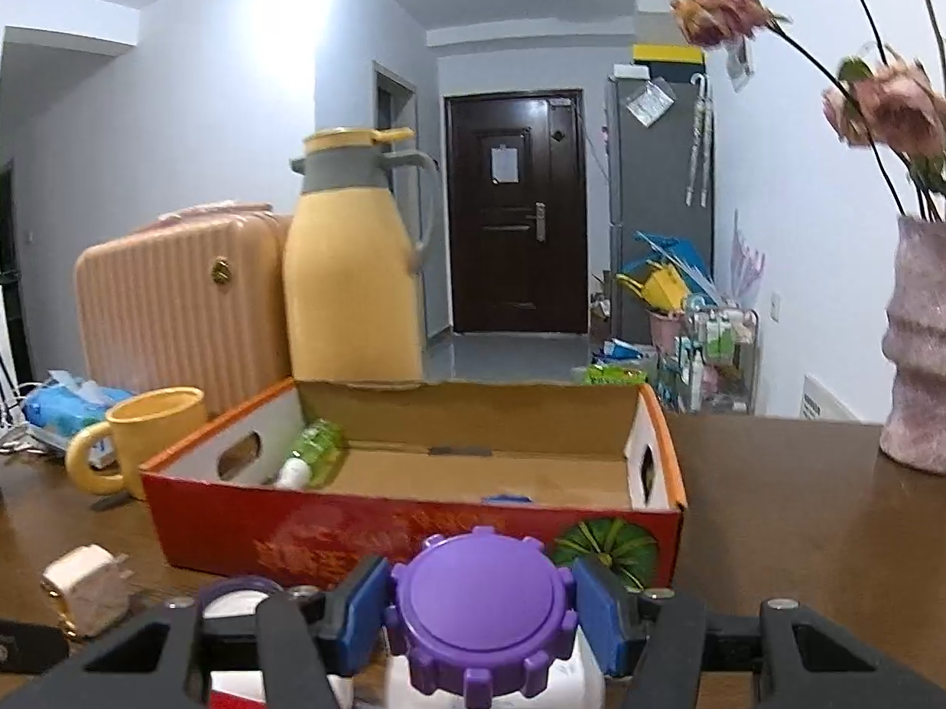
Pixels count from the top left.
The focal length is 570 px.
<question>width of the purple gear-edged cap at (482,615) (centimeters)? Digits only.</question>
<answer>4.5</answer>
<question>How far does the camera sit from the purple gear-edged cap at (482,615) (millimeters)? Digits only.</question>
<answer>126</answer>
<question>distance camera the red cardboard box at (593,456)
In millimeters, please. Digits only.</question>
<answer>492</answer>
